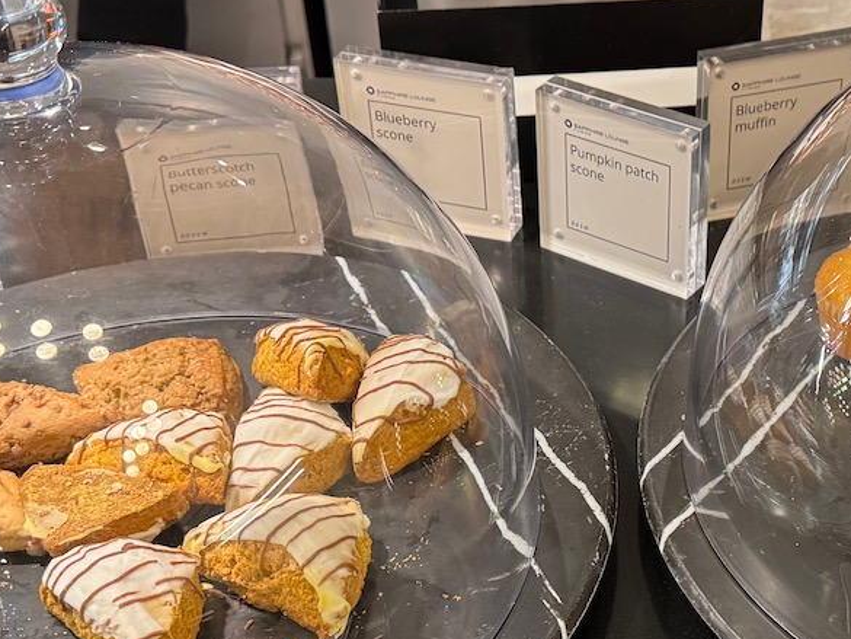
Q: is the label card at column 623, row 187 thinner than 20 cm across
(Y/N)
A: Y
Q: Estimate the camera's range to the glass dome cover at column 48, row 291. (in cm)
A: Looks like 91.3 cm.
